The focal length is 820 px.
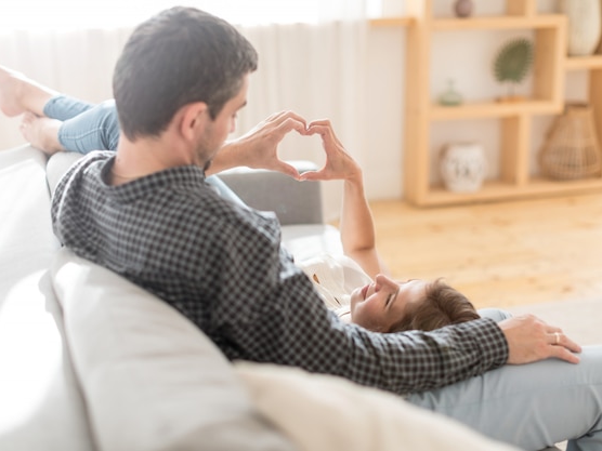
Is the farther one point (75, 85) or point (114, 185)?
point (75, 85)

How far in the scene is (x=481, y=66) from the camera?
4.25 m

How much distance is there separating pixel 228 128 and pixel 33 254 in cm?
45

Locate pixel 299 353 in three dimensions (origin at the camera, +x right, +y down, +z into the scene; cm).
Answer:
(0, 18, 116)

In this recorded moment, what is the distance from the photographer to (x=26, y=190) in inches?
73.9

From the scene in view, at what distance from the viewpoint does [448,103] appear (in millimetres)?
4109

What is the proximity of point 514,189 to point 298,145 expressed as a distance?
3.88ft

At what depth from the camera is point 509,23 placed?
13.0 ft

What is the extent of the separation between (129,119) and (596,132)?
12.0 feet

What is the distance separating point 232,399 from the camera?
2.59 feet

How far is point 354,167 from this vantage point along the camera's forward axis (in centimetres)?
205

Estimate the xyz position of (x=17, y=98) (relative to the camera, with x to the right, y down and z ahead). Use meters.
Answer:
(-0.90, -0.40, 2.60)

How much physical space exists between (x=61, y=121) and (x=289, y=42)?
1.62m

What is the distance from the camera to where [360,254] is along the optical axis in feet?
7.07

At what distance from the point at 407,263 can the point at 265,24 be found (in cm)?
129

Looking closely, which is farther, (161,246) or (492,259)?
(492,259)

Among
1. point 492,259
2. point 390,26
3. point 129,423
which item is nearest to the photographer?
point 129,423

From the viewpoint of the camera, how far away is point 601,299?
294 cm

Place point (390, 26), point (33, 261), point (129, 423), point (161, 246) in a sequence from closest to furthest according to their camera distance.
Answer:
point (129, 423) → point (161, 246) → point (33, 261) → point (390, 26)

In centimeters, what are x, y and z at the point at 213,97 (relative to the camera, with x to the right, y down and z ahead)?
(-13, -19, 119)

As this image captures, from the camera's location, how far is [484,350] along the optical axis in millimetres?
1343

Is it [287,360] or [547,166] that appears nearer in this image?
[287,360]

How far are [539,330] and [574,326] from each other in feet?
4.71
